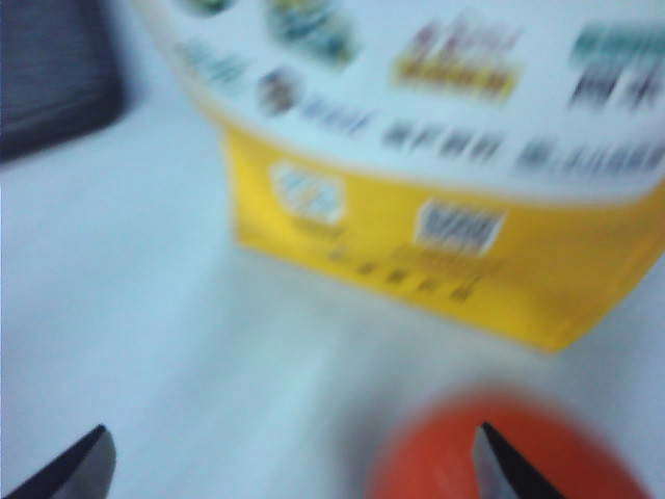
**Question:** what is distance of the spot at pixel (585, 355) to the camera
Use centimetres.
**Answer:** Approx. 19.6 centimeters

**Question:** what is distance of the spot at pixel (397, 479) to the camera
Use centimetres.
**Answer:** Approx. 17.3 centimeters

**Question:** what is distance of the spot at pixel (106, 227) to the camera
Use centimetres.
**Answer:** Approx. 23.6 centimeters

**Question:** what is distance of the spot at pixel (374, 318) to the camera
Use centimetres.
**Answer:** Approx. 20.7 centimeters

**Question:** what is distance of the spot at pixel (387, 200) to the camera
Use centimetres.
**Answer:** Approx. 12.1 centimeters

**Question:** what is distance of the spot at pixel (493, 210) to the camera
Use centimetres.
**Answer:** Approx. 11.2 centimeters

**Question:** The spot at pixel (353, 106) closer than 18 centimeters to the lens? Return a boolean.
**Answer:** True

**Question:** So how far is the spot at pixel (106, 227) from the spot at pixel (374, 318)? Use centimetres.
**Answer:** Approx. 14.1 centimeters

